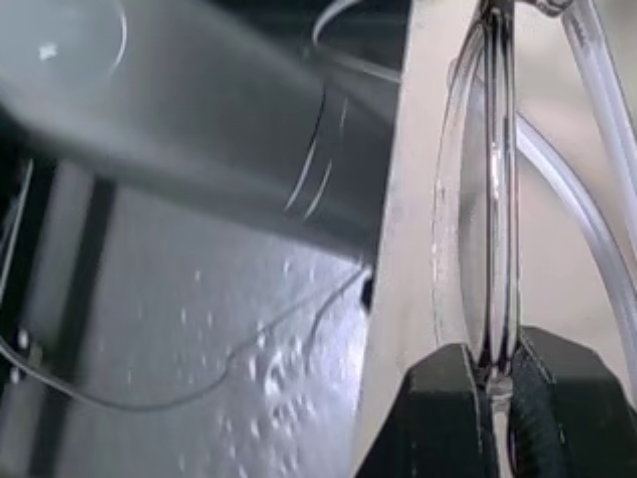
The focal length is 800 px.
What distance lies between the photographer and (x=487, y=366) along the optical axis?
96mm

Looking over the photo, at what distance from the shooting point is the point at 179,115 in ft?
1.254

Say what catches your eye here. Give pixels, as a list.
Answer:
- glasses [503,219]

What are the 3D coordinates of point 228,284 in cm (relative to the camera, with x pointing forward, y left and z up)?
(90.1, 9.8, -5.2)

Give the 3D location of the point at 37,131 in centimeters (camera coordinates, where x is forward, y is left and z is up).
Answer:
(35.6, 11.7, 4.4)

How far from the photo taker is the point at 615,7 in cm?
13.7

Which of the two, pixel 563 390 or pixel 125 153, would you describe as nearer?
pixel 563 390

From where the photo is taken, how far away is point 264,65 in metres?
0.410

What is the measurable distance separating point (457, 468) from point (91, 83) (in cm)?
32.4

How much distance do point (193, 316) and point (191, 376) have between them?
0.067 m

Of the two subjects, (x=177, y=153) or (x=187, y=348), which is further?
(x=187, y=348)

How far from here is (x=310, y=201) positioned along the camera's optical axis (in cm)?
43.3

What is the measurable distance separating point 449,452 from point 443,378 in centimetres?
1.2

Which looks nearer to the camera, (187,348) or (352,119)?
(352,119)

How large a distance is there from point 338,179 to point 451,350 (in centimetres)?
35.3

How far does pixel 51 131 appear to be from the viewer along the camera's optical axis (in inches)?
14.07

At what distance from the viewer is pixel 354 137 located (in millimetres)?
448

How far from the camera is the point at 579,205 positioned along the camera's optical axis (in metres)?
0.128
